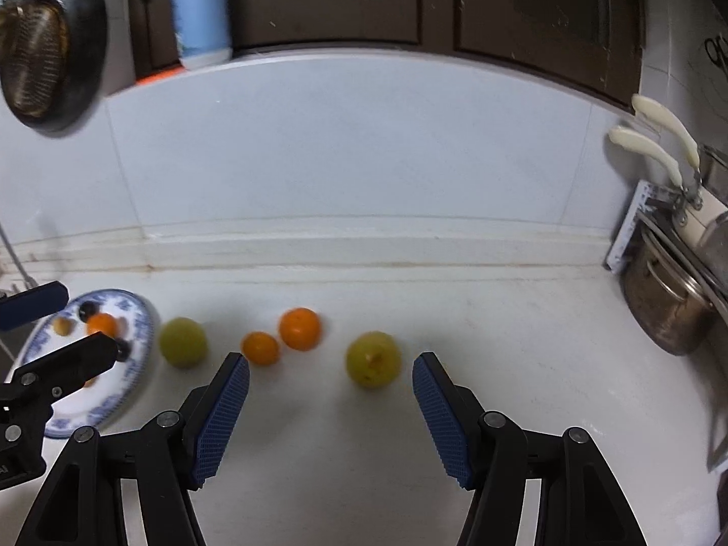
Against the blue-patterned white plate at (91, 405), is the small orange fruit at (299, 325) positioned right or left in this shot?
=> right
What horizontal direction, left or right, takes the blue-patterned white plate at (91, 405) to the yellow-green fruit at (372, 357) in this picture?
=> right
Quick check: is the yellow-green fruit at (372, 357) narrow enough for fingers that open to 2cm? Reply YES or NO.
=> NO
In terms of width, is the small orange fruit at (299, 325) smaller than 9cm? Reply YES or NO.
=> YES
